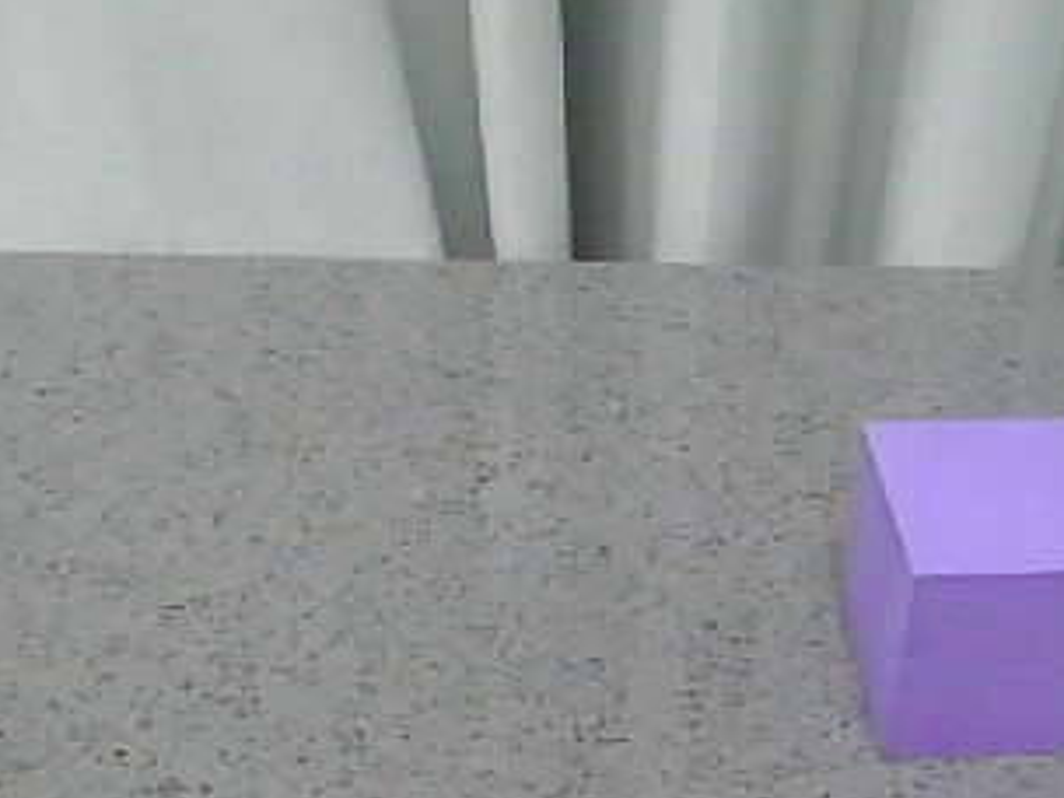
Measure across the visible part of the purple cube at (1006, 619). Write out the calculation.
Actual size ≈ 8.2 cm
Opposite edges: (1003, 422), (1009, 751)
Apparent size = sqrt((1009 - 1003)^2 + (751 - 422)^2) = 329 px
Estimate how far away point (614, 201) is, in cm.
62.2
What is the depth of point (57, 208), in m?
0.579
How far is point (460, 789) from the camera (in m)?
0.405
